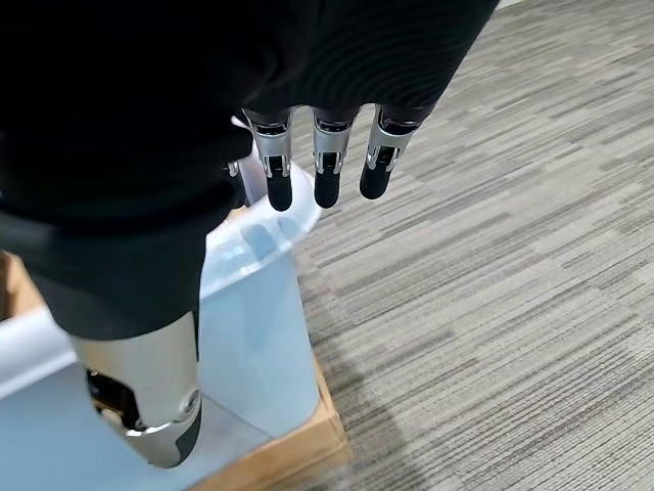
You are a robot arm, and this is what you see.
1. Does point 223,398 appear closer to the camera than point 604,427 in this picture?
Yes.
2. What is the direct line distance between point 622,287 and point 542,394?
0.272 meters.
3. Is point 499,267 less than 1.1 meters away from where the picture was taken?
Yes.
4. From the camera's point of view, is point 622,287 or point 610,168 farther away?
Point 610,168.
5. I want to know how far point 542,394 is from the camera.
0.485 meters.
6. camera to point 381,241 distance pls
0.803 meters.
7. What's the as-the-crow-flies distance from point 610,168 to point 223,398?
1.032 meters.
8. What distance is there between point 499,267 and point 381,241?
0.260 meters.
